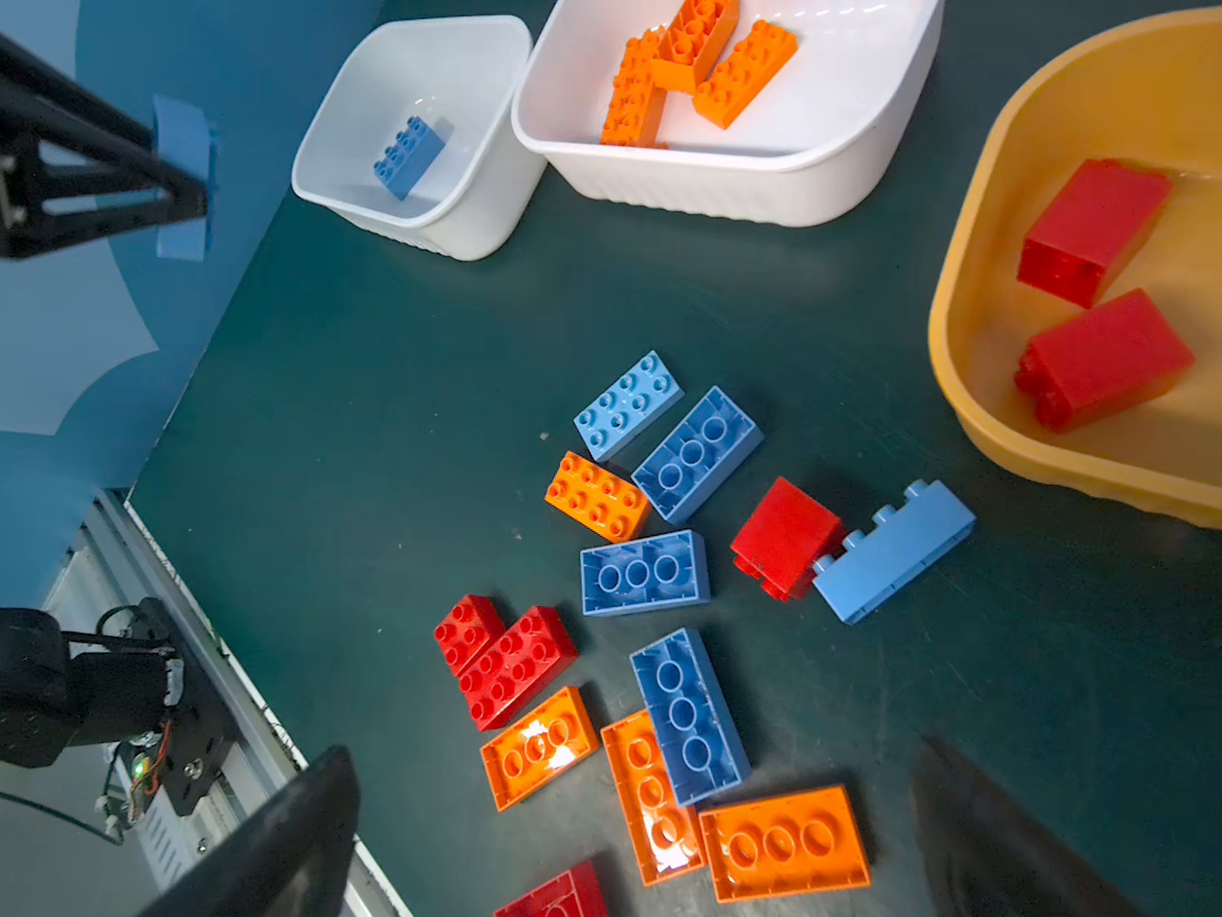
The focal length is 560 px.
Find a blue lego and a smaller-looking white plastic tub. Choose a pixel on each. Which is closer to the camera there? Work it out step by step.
Blue lego: pixel (927, 527), depth ≈ 22.6 cm
Smaller-looking white plastic tub: pixel (438, 70), depth ≈ 50.7 cm
Compare the depths: 22.6 < 50.7
Closer: blue lego
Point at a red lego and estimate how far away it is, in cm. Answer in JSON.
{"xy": [1092, 228], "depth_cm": 22.7}
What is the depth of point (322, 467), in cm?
46.4
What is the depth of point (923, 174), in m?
0.30
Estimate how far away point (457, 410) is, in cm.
40.9
